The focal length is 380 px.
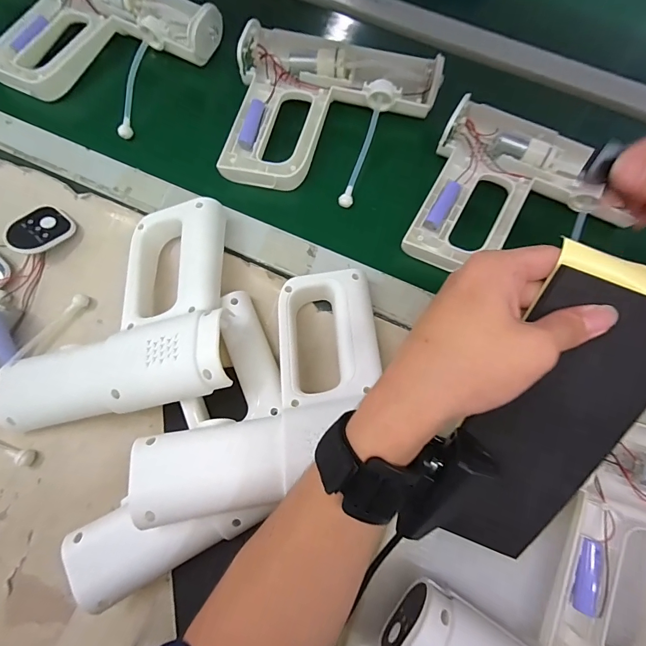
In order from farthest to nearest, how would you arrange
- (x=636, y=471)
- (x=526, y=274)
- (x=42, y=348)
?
(x=42, y=348), (x=636, y=471), (x=526, y=274)

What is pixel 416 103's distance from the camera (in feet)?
1.333

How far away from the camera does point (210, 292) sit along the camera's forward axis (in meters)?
0.337

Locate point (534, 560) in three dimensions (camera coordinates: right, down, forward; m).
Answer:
(0.169, 0.189, 0.310)

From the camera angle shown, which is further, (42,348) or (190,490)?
(42,348)

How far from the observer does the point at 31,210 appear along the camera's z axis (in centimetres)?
39.6

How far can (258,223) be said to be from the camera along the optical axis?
37.3 cm

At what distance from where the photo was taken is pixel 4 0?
467 millimetres

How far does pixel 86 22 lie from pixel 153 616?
613 millimetres

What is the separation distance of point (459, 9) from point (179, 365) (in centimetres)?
105.8

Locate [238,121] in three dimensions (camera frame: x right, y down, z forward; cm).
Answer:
(-8.9, -21.5, 40.1)

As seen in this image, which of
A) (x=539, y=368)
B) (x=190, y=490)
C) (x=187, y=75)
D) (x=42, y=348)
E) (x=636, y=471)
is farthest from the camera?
(x=187, y=75)

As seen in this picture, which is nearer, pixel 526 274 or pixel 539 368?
pixel 539 368

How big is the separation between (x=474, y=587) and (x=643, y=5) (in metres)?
1.114

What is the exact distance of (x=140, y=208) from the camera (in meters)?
0.408

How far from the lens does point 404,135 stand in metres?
0.427

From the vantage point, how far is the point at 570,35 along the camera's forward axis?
846 millimetres

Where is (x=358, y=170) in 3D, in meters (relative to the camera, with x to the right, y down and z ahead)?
(0.038, -0.163, 0.400)

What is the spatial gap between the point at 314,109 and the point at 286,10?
308 millimetres

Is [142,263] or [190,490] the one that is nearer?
[190,490]

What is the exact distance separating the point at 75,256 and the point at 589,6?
3.660 feet

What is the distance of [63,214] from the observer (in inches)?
15.85

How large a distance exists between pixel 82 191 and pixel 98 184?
0.058 feet
